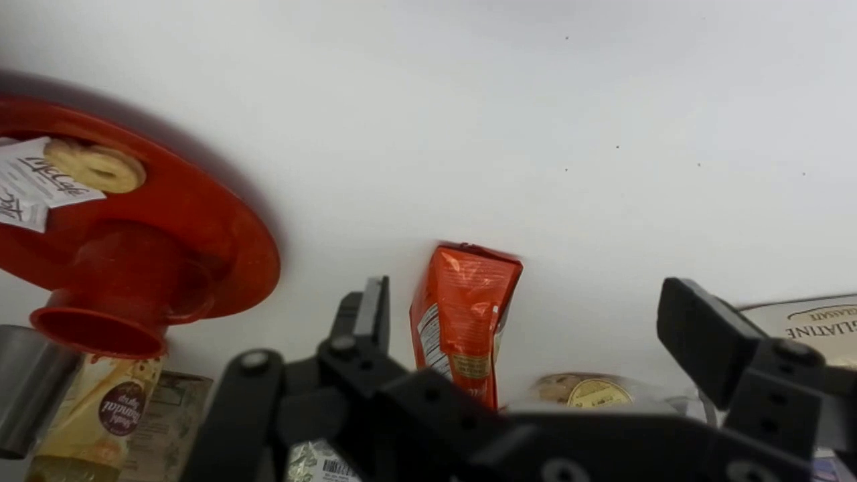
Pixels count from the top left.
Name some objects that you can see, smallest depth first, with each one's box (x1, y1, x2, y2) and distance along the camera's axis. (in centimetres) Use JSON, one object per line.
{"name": "white sugar packet", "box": [0, 137, 106, 208], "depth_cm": 32.0}
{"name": "red plate", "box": [0, 96, 281, 318], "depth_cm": 35.2}
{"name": "red cup", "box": [30, 221, 214, 359], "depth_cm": 35.4}
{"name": "red snack bag", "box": [410, 244, 522, 409], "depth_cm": 35.6}
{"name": "beige tagliatine package", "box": [741, 296, 857, 370], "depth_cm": 38.6}
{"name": "beige tagliatine package", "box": [26, 355, 163, 482], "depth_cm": 47.1}
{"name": "brown food package", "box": [534, 373, 633, 408], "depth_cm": 54.0}

